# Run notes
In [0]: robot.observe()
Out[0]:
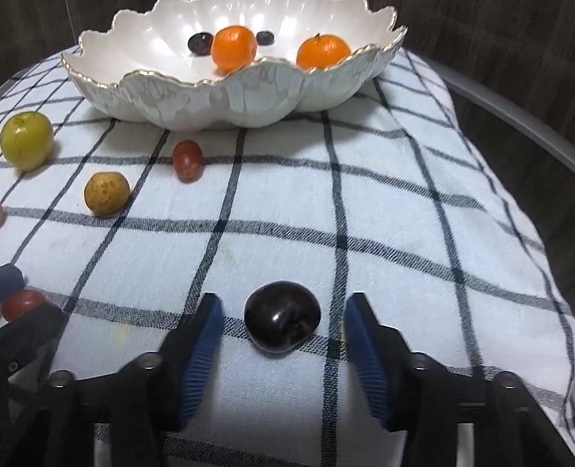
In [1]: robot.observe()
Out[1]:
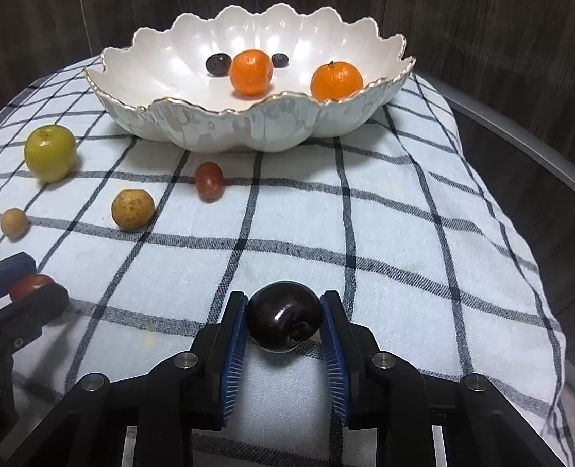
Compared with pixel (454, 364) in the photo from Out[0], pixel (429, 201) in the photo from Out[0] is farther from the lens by 2.3 inches.
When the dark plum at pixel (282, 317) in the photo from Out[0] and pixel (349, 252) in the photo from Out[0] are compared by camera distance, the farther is pixel (349, 252) in the photo from Out[0].
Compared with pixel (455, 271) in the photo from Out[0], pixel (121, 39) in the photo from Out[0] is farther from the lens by 4.2 inches.
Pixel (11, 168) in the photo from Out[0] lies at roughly 7.5 inches from the camera.
